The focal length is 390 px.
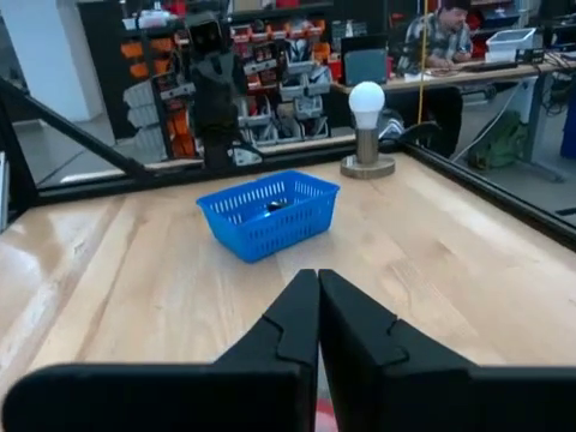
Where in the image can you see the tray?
[267,214]

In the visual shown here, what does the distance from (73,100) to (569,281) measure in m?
4.935

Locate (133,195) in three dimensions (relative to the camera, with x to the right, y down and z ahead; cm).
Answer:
(-28.5, -3.9, 70.6)

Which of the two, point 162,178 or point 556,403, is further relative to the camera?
point 162,178

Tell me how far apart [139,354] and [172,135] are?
2388 mm

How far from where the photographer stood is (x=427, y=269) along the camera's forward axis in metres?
0.406

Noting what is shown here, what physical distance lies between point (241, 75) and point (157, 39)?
2108 millimetres

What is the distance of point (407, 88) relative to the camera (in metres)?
2.149

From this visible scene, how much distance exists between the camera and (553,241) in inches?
16.86

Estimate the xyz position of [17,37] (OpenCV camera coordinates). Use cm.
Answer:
(-286.7, -188.7, 398.7)

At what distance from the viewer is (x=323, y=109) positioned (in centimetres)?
224.4

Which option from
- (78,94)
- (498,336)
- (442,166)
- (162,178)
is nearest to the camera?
(498,336)

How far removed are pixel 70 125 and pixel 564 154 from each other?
3.289m

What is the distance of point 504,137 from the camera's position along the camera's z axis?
271.0 centimetres

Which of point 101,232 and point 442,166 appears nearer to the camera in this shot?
point 101,232

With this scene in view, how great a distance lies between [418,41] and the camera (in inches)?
93.80

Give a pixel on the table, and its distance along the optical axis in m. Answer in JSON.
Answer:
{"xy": [447, 79], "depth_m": 2.203}

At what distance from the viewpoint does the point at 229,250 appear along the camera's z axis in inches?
18.98

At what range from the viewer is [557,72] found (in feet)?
7.668
